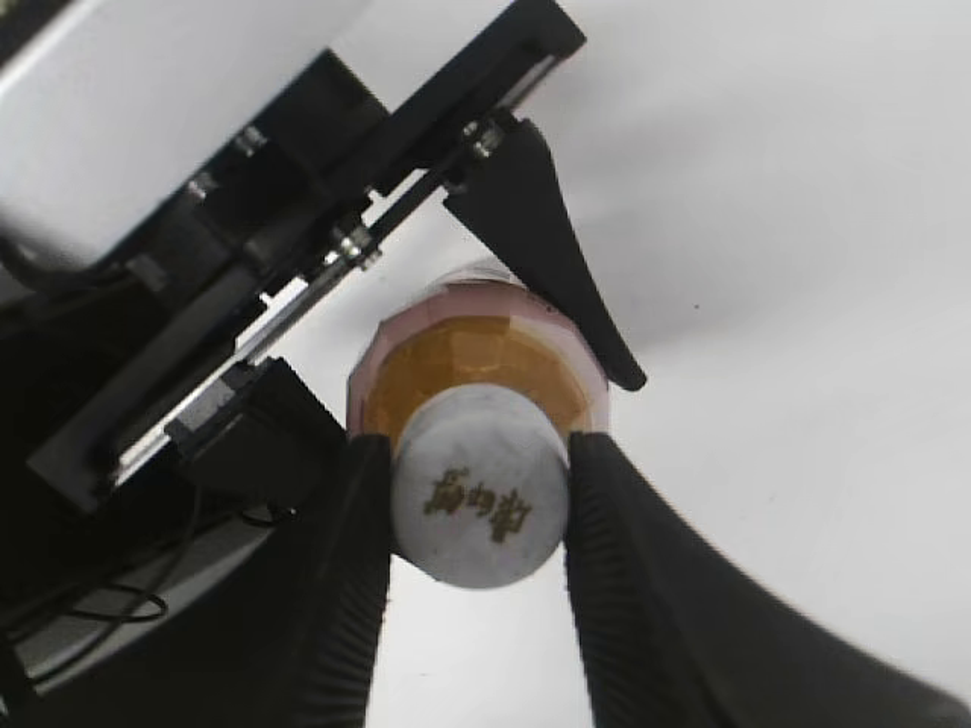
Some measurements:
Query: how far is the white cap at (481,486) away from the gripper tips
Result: roughly 0.7 cm
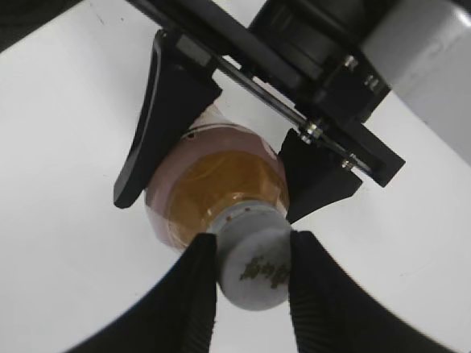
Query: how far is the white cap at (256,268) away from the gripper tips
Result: roughly 0.3 cm
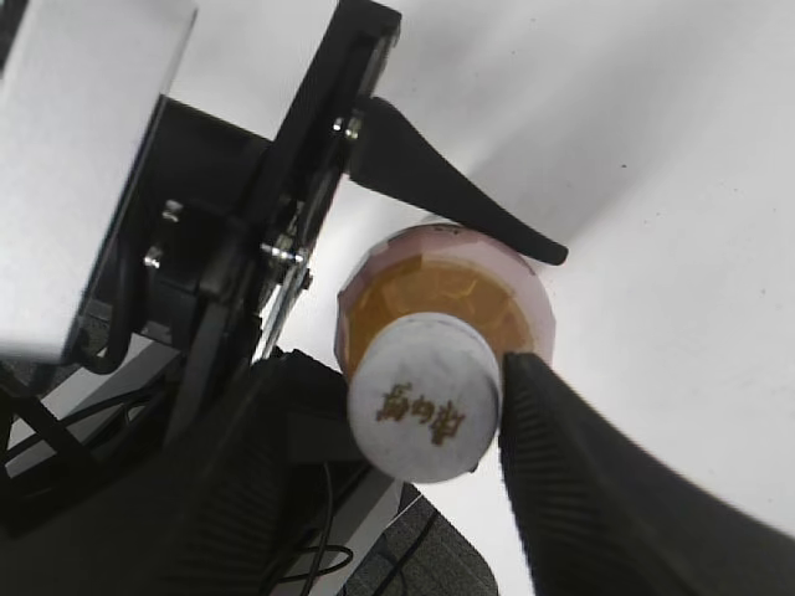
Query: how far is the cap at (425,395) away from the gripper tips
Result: roughly 0.9 cm
